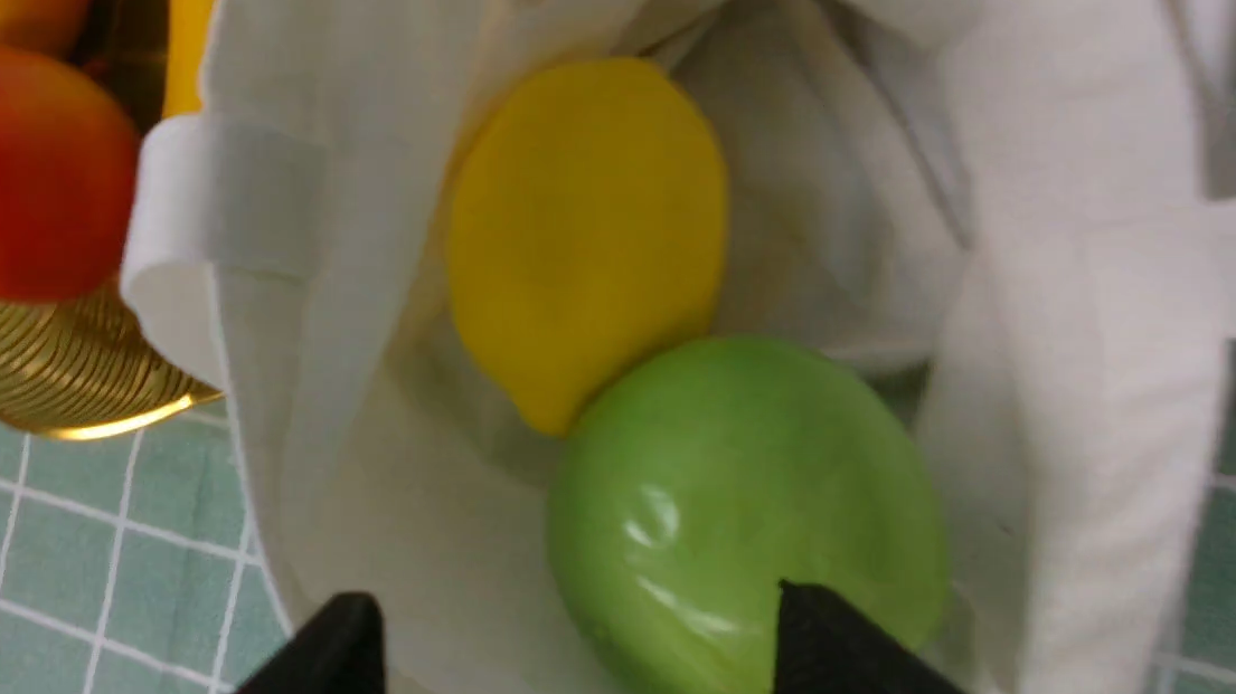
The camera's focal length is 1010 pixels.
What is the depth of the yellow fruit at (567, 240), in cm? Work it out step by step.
Real size ≈ 6.8 cm
Edge pixels: (455, 321), (713, 136)
Apparent size = √((713 − 455)² + (321 − 136)²) = 317 px
Distance = focal length × real size ÷ apparent size = 1010 × 6.8 ÷ 317 = 21.7 cm
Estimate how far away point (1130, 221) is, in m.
0.211
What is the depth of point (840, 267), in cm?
24.8
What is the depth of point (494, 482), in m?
0.227
